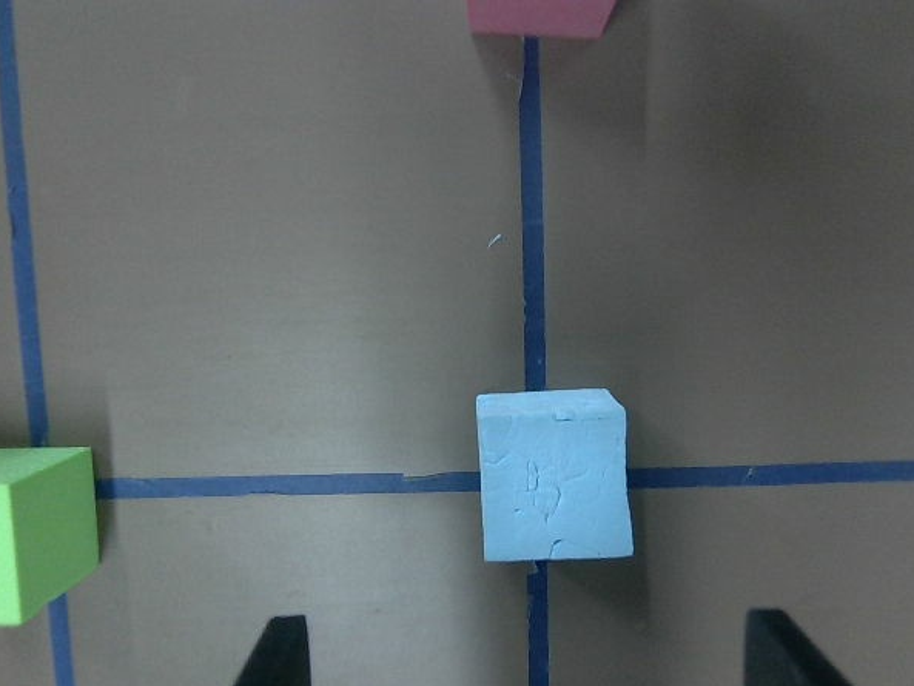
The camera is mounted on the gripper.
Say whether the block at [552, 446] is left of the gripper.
No.
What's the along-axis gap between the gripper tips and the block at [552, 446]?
Approx. 11.6 centimetres.
